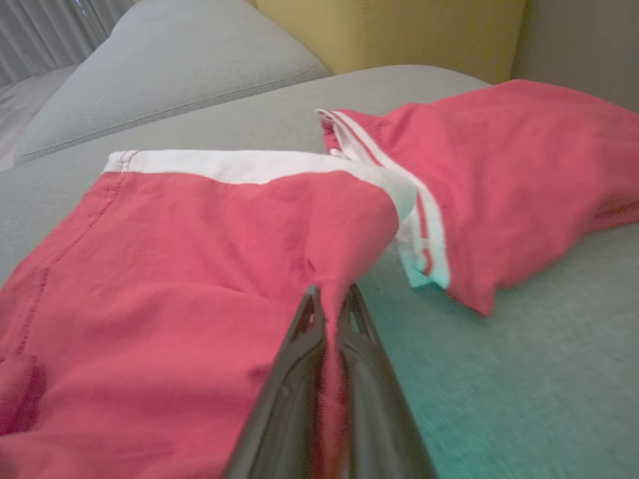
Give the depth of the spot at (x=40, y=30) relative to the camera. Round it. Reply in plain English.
Roughly 279 cm from the viewpoint.
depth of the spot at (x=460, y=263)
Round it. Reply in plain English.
It's 14 cm away.
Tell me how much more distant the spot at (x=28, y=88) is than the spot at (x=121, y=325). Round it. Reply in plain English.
Approximately 249 cm.
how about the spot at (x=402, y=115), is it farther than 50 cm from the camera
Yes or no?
No
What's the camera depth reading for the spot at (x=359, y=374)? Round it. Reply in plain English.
I'd estimate 7 cm.
